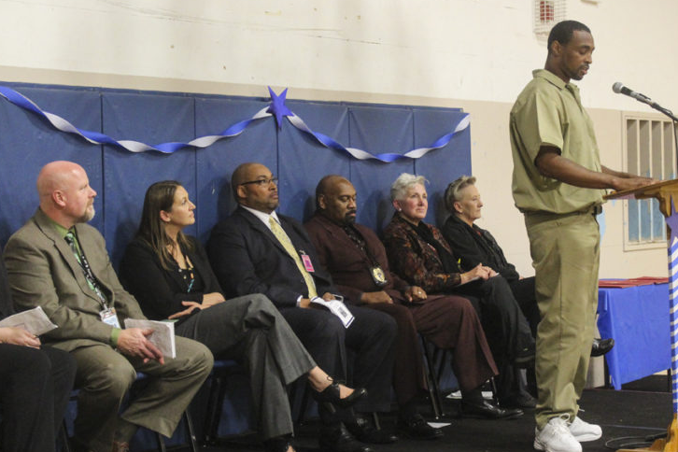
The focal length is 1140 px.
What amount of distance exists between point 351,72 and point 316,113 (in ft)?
1.50

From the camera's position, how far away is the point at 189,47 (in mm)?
5148

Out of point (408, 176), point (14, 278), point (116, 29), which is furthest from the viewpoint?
point (408, 176)

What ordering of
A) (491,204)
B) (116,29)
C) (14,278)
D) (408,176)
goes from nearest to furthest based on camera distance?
(14,278)
(116,29)
(408,176)
(491,204)

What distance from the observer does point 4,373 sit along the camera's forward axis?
3518mm

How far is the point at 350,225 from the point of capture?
5.45 m

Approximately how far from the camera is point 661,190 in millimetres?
3987

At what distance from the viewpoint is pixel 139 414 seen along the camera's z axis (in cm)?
412

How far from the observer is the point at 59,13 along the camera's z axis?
15.2 ft

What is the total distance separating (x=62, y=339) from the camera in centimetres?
395

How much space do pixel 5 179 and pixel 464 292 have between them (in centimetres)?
233

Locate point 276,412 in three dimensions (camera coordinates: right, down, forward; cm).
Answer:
(-23, 68, 419)

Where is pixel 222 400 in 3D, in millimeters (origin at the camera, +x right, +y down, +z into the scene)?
(-491, 735, 4838)

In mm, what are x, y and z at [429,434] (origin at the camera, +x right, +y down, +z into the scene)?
(382, 884, 4832)

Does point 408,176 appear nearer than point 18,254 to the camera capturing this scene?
No

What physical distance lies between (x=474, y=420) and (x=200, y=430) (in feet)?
4.21

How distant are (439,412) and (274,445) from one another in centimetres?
136

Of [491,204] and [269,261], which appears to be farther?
[491,204]

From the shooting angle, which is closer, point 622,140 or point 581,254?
point 581,254

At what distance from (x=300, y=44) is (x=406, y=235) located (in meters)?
1.08

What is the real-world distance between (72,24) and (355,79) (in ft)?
5.69

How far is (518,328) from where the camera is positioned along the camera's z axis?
5.49 metres

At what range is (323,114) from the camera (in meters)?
5.63
